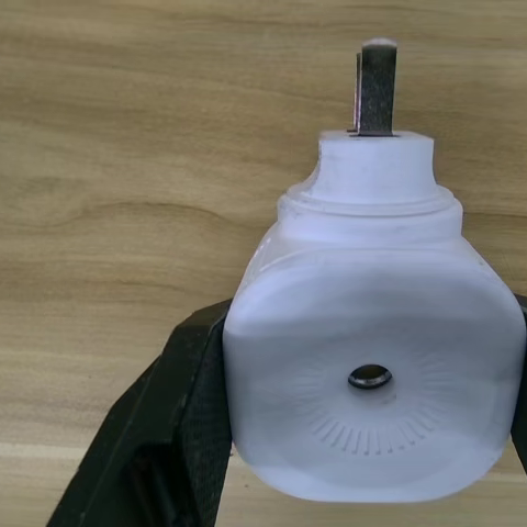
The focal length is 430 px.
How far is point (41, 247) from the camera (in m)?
0.115
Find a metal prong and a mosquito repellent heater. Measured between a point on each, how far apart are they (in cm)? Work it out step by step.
Metal prong: pixel (378, 88), depth ≈ 7.7 cm
Mosquito repellent heater: pixel (374, 373), depth ≈ 8.2 cm
Offset in the image plane ≈ 5.3 cm
Depth offset = 8.2 − 7.7 = 0.5 cm
Straight-line distance = √(offset in the image plane² + depth offset²) = √(5.3² + 0.5²) = 5.3 cm
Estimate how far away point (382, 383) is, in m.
0.081
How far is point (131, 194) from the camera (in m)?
0.112
